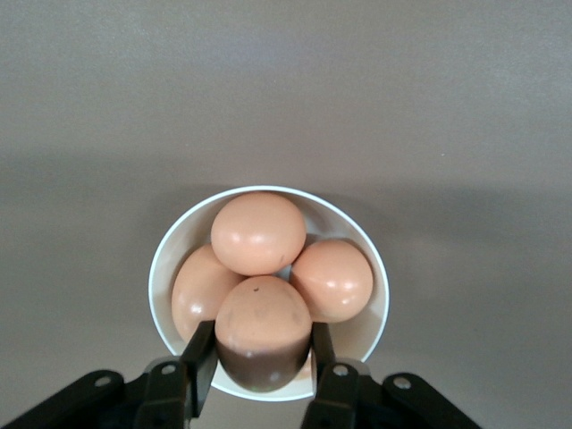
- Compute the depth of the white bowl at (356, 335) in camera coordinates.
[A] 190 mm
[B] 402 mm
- [A]
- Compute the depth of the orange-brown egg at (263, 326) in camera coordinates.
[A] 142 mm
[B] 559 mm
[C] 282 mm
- [A]
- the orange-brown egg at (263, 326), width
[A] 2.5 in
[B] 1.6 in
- [B]
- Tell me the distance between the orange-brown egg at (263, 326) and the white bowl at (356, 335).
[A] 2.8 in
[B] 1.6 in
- [A]
